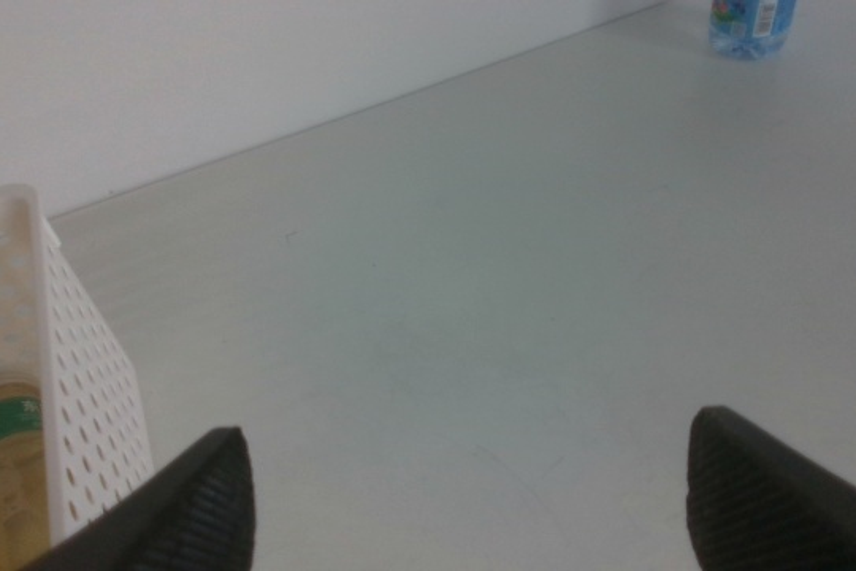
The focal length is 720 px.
Depth to the yellowish bottle seen at (2, 460), please. Measure in mm.
363
Estimate the straight-line distance from the gripper tips to the dustbin seen at (81, 414). Measure in mm.
278
Say whether the arm needs to shift left or right to align with the yellowish bottle seen at (2, 460).
left
